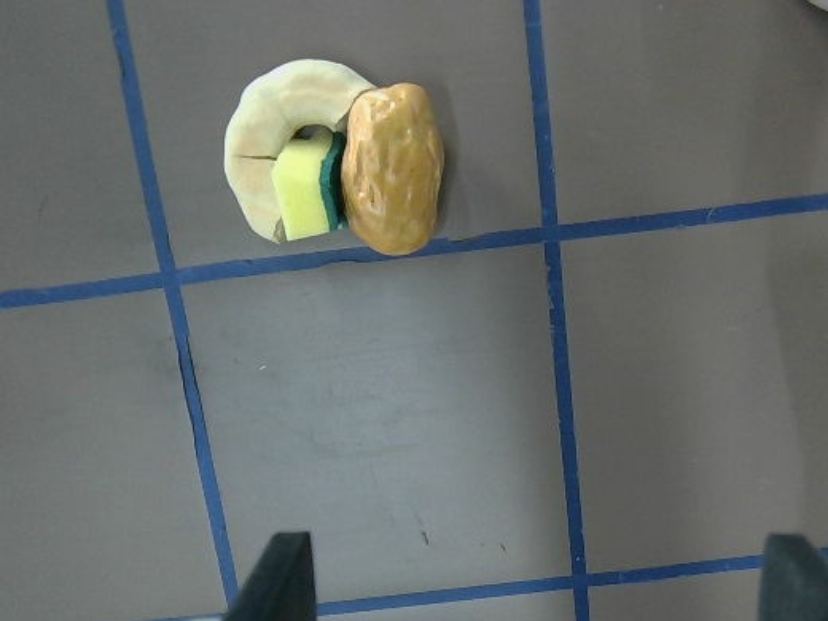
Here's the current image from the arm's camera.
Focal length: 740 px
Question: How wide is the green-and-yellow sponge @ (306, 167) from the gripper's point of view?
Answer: 3.4 centimetres.

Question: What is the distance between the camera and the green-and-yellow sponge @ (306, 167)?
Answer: 39.4 centimetres.

